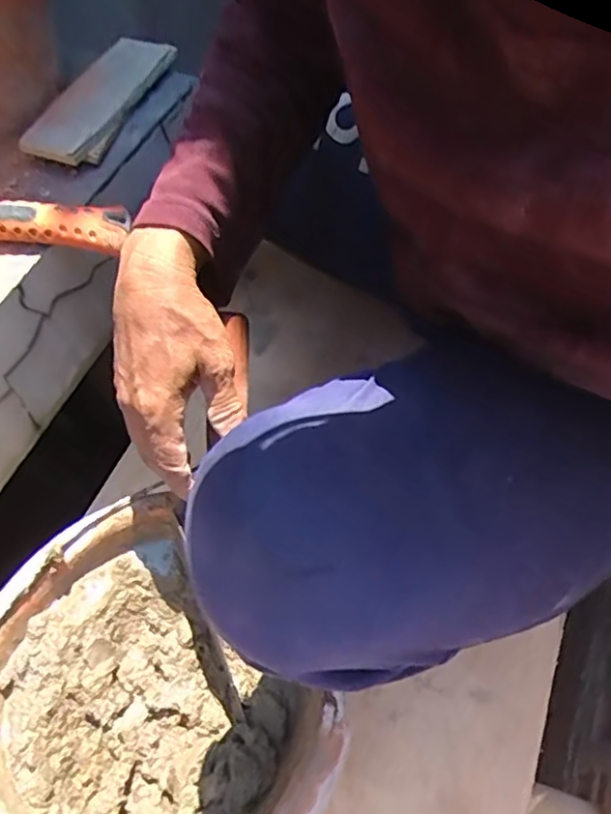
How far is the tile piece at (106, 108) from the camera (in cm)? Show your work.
Edge pixels: (153, 42), (49, 160)
Physical size ≈ 13.8 cm
Size in the image = sqrt((153 - 49)^2 + (160 - 42)^2) = 157 px
Focal length ≈ 610 px
Distance = focal length * physical size / size in the image = 610 * 13.8 / 157 = 53.6 cm
